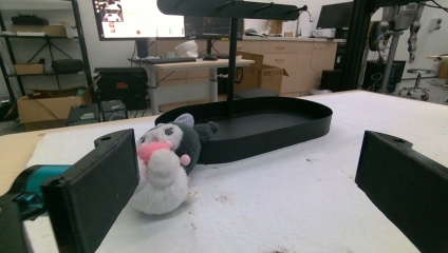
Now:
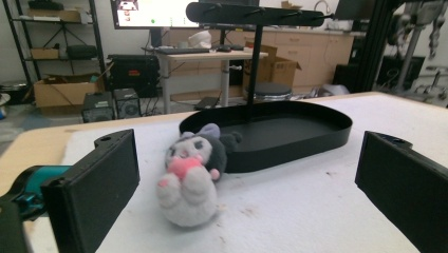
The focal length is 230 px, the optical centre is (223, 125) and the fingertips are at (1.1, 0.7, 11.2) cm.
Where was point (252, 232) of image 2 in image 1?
[225, 217]
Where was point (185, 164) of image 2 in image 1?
[151, 148]
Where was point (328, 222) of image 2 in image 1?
[306, 205]
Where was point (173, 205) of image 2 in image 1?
[138, 189]
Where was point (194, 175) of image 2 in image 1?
[159, 156]
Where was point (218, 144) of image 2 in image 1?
[190, 131]
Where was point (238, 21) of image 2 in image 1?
[212, 14]
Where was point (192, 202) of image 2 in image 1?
[158, 185]
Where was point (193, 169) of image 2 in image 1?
[159, 151]
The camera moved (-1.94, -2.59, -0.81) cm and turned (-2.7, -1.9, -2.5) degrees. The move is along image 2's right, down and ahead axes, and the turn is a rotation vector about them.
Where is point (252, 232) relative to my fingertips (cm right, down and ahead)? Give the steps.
In image 1: (225, 217)
Lens distortion: small
Without the rotation = (225, 217) rotated by (2.7, 1.9, 2.5) degrees = (229, 205)
Parallax in y = 205 − 232 = -27 px
Pixels from centre = 205 − 125 = 80 px
Depth = (focal length × move down − pixels from centre × move ahead) ÷ parallax = (230 × (-2.59) − 80 × (-0.81)) ÷ (-27) = (-595.7 − (-64.8)) ÷ (-27) = -530.9 ÷ (-27) = 19.7 cm
Right of the camera = (x − centre x) × depth ÷ focal length = (252 − 223) × 19.7 ÷ 230 = 2.5 cm
Down from the camera = (y − centre y) × depth ÷ focal length = (232 − 125) × 19.7 ÷ 230 = 9.2 cm
Offset = (right, down, depth) − fingertips = (2.5, 9.2, 19.7) − (1.1, 0.7, 11.2) = (1.4, 8.5, 8.5) cm
Between the fingers? no
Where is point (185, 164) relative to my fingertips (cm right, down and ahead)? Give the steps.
In image 1: (151, 148)
Lens distortion: small
Without the rotation = (151, 148) rotated by (2.7, 1.9, 2.5) degrees = (159, 134)
Parallax in y = 134 − 164 = -30 px
Pixels from centre = 134 − 125 = 9 px
Depth = (focal length × move down − pixels from centre × move ahead) ÷ parallax = (230 × (-2.59) − 9 × (-0.81)) ÷ (-30) = (-595.7 − (-7.29)) ÷ (-30) = -588.41 ÷ (-30) = 19.6 cm
Right of the camera = (x − centre x) × depth ÷ focal length = (185 − 223) × 19.6 ÷ 230 = -3.2 cm
Down from the camera = (y − centre y) × depth ÷ focal length = (164 − 125) × 19.6 ÷ 230 = 3.3 cm
Offset = (right, down, depth) − fingertips = (-3.2, 3.3, 19.6) − (1.1, 0.7, 11.2) = (-4.3, 2.6, 8.4) cm
Between the fingers? no
